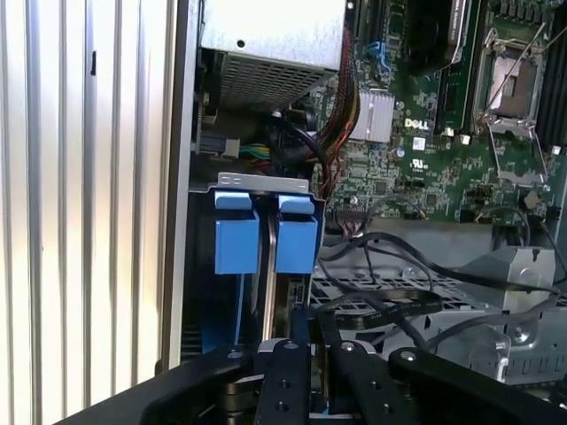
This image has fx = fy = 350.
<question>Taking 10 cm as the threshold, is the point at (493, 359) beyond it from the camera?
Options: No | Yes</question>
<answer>Yes</answer>
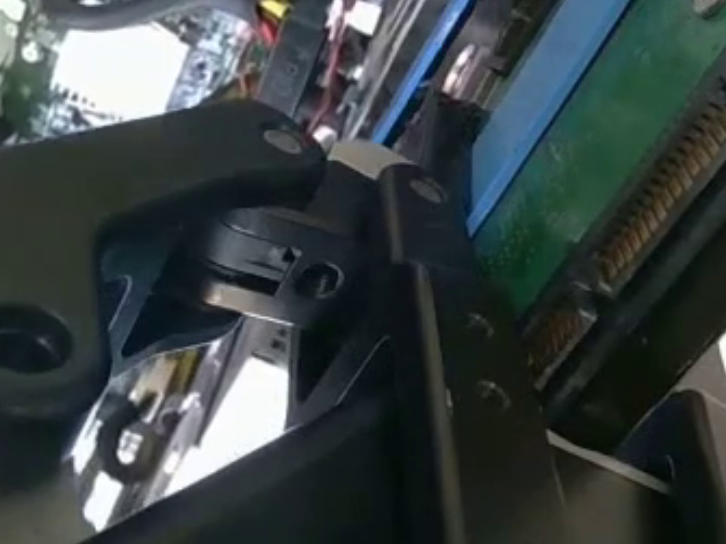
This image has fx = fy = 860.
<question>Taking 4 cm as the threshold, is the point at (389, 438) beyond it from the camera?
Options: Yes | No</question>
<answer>Yes</answer>
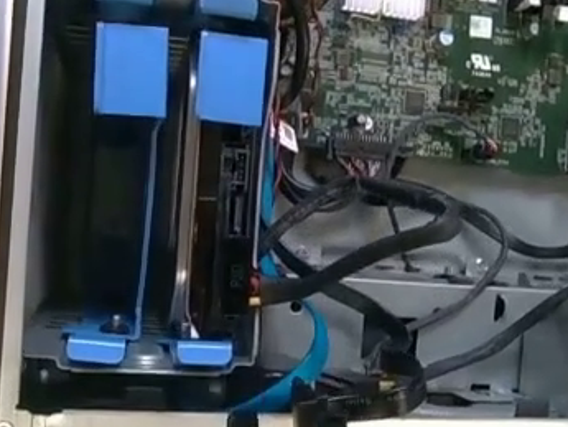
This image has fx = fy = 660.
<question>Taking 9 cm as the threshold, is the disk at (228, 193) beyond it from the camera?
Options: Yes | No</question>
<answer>Yes</answer>
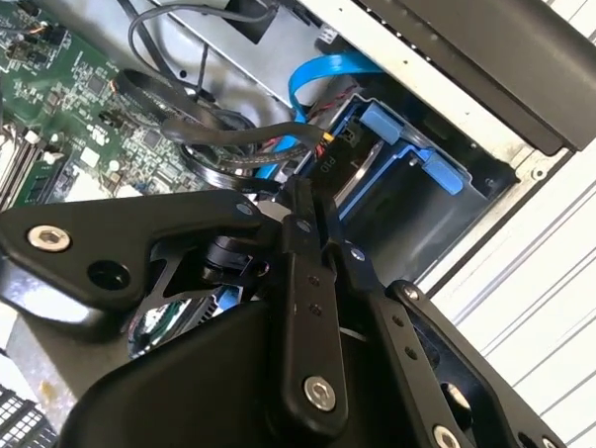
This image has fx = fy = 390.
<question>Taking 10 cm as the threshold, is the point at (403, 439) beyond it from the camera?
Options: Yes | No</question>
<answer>No</answer>
